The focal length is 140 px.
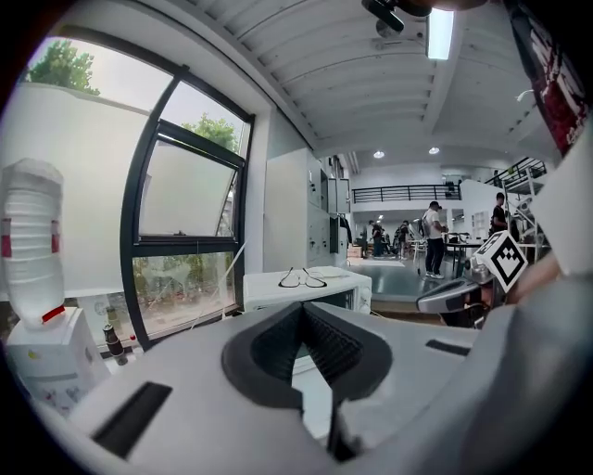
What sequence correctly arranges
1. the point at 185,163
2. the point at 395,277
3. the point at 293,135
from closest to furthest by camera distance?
the point at 185,163
the point at 293,135
the point at 395,277

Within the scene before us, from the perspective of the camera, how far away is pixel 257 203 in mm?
1233

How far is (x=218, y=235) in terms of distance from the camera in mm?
1405

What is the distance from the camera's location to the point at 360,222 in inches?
260.16

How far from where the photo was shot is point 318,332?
78 mm

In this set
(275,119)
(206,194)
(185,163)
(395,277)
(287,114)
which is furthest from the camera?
(395,277)

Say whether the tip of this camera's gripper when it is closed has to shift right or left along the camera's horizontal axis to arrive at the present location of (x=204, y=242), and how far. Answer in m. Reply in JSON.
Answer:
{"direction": "left", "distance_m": 0.749}

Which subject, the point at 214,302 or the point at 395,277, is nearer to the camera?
the point at 214,302

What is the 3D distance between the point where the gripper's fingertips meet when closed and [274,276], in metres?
0.42

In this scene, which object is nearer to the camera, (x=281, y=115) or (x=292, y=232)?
(x=292, y=232)

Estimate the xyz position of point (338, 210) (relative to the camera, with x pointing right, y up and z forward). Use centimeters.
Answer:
(43.8, 26.7, 150.1)

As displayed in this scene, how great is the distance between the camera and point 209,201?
47.67 inches

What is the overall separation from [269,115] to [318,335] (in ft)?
5.96

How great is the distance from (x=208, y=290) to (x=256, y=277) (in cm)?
109.0

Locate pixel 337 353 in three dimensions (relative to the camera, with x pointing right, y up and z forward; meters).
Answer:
(0.021, -0.064, 0.060)

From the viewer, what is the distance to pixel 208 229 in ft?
4.22

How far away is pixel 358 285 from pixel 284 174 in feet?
3.26

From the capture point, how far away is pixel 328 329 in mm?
69

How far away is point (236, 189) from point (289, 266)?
2.939 ft

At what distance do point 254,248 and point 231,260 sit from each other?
0.33 meters

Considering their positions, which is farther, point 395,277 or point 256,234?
point 395,277

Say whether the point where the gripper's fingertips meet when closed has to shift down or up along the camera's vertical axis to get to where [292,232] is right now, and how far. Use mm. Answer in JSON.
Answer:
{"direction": "up", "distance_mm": 68}

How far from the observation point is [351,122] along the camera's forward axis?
176.1cm

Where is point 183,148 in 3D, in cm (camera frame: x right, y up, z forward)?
(-90.7, 67.4, 81.3)

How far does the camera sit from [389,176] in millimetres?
5873

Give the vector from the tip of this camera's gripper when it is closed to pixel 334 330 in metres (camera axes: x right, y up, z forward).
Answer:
(0.011, 0.003, -0.046)

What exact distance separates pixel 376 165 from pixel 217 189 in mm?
7374
